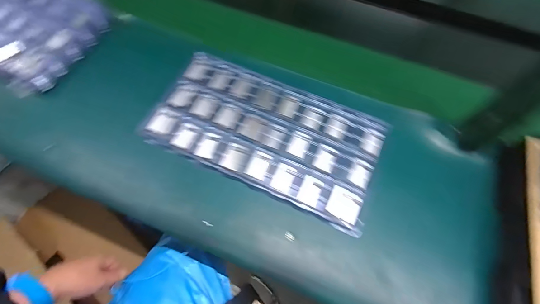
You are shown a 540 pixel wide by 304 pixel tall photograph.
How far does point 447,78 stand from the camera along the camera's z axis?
22.32 inches

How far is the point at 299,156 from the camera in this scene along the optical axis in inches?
18.15

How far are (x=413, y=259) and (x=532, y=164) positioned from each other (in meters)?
0.227

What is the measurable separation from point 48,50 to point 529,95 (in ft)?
2.508

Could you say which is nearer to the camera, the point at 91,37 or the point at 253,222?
the point at 253,222

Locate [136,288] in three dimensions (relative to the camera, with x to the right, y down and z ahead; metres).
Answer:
(-0.215, 0.220, 0.448)

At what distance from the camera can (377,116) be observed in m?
0.501

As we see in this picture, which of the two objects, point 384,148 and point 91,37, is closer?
point 384,148

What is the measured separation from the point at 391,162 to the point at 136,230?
716 millimetres

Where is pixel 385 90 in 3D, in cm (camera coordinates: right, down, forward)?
(26.2, -14.0, 63.3)

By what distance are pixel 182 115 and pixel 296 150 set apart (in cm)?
20.8

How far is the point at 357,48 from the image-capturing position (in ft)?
2.158

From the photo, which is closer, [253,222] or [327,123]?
[253,222]

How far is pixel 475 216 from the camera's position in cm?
42.9

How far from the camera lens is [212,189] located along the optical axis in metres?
0.436

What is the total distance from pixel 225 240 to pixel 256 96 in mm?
256

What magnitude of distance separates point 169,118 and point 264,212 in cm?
23.3

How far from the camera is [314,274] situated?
1.315 feet

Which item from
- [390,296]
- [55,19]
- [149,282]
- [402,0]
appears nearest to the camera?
[390,296]

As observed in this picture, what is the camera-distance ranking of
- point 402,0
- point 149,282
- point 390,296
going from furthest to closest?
point 402,0 → point 149,282 → point 390,296

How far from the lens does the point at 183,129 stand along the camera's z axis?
475 mm

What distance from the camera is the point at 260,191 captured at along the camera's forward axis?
43.5 cm

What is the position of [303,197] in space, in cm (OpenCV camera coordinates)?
(5.2, 7.0, 43.4)
